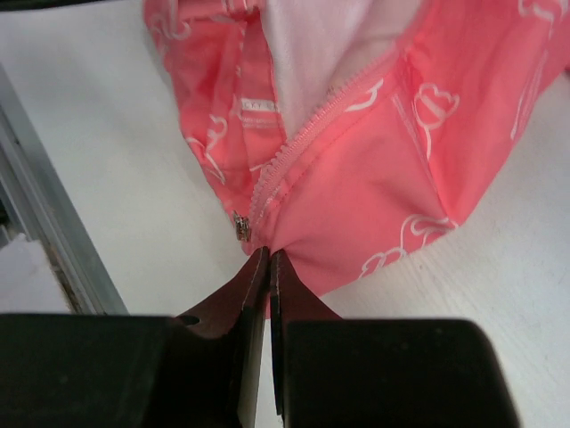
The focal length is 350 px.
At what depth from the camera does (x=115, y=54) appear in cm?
30.2

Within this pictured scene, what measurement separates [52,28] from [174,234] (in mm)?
238

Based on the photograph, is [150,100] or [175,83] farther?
[150,100]

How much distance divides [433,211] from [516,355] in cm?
10.6

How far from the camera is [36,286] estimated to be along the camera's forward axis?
292 mm

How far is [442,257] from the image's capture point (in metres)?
0.226

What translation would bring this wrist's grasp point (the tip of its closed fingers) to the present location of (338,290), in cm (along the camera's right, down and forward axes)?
(4.3, 3.2, 8.8)

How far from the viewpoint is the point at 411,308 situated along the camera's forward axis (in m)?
0.226

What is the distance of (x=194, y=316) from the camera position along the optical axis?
0.078 metres

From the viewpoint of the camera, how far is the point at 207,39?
22.6 cm

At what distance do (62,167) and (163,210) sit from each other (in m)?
0.108

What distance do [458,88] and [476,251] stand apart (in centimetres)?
10.1

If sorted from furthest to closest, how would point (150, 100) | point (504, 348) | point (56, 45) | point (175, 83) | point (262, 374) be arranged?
point (56, 45)
point (150, 100)
point (175, 83)
point (504, 348)
point (262, 374)

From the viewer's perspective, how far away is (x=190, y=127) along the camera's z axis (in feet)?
0.790

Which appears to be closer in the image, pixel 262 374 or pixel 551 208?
pixel 262 374

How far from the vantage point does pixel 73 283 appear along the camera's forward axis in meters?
0.285

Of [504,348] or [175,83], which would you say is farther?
[175,83]

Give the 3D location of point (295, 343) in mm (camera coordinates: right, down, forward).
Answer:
(1, 12, 34)

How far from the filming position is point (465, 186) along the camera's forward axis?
19.9 centimetres

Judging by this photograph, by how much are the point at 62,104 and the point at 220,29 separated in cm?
17.9

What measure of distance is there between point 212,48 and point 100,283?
7.85 inches

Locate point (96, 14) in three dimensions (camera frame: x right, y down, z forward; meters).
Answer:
(-0.172, -0.186, 0.313)

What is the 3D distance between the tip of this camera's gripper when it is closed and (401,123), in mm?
92

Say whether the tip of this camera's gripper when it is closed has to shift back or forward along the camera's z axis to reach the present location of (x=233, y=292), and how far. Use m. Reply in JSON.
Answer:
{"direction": "back", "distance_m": 0.054}

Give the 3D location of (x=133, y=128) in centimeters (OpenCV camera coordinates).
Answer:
(-12.7, -7.5, 28.9)

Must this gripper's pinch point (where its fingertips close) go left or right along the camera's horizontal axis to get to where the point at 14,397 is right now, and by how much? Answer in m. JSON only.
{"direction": "left", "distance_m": 0.017}

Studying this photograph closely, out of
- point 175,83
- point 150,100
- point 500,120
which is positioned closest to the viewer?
point 500,120
